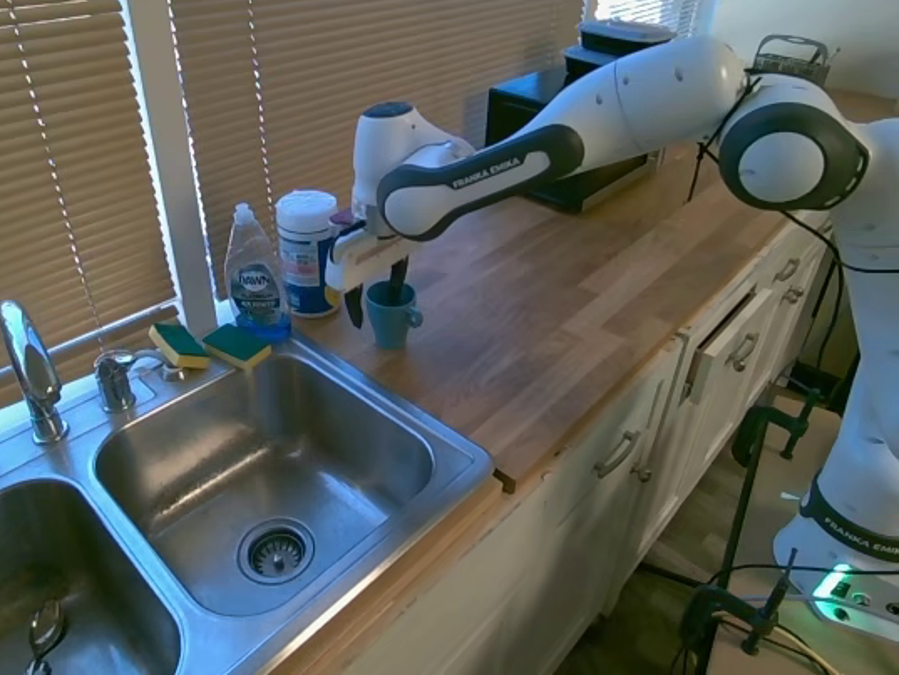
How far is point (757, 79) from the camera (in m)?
0.708
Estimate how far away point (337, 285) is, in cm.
97.0
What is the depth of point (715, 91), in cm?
67.0
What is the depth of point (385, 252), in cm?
101.3
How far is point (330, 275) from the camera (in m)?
0.972
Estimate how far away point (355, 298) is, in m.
1.022
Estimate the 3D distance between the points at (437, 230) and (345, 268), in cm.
18.1
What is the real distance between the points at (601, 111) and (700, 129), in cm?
10.2
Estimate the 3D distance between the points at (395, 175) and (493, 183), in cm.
12.1
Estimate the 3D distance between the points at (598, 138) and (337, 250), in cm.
38.0
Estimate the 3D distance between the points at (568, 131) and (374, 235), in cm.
33.5
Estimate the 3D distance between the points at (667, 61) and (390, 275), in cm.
53.5
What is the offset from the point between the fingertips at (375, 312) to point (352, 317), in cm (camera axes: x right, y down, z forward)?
-3.8, 0.6, -3.7
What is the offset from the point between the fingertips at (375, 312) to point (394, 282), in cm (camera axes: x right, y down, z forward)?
3.0, -4.9, -0.2
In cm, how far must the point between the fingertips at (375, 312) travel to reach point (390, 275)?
6.5
